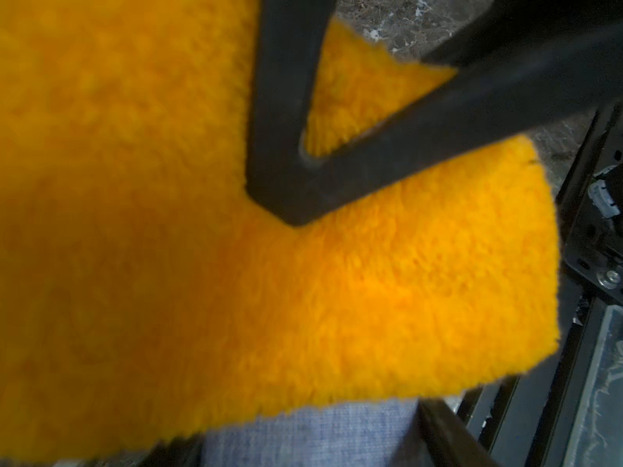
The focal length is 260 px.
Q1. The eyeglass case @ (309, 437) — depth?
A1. 6.2 centimeters

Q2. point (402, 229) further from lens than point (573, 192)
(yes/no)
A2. no

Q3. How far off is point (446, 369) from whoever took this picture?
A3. 5.7 centimeters

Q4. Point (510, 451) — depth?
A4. 16.3 centimeters

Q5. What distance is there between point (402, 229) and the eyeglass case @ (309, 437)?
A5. 5.0 centimeters

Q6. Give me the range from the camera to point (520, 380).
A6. 18.0 centimeters

